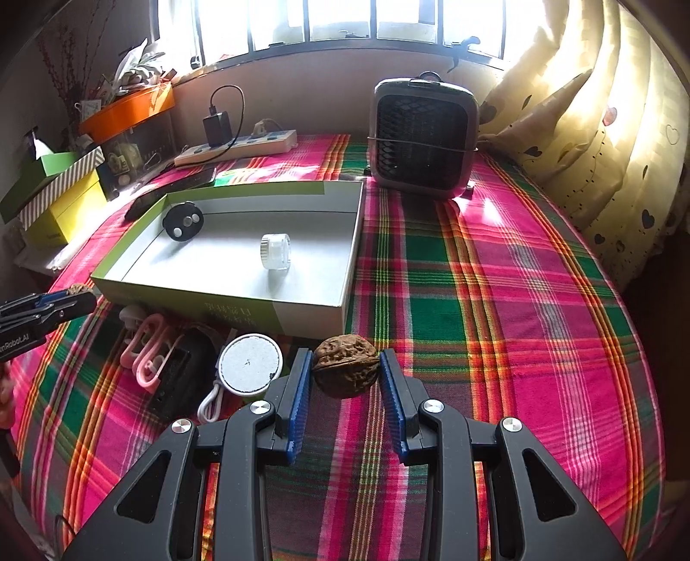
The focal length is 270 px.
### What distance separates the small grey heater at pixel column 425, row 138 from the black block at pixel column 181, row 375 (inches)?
about 11.4 in

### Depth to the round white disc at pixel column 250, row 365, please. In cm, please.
about 12.0 cm

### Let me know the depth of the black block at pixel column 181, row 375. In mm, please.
about 126 mm

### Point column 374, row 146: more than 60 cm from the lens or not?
no

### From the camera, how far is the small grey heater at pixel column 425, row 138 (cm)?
about 23.0 cm

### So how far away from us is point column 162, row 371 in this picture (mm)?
about 126 mm

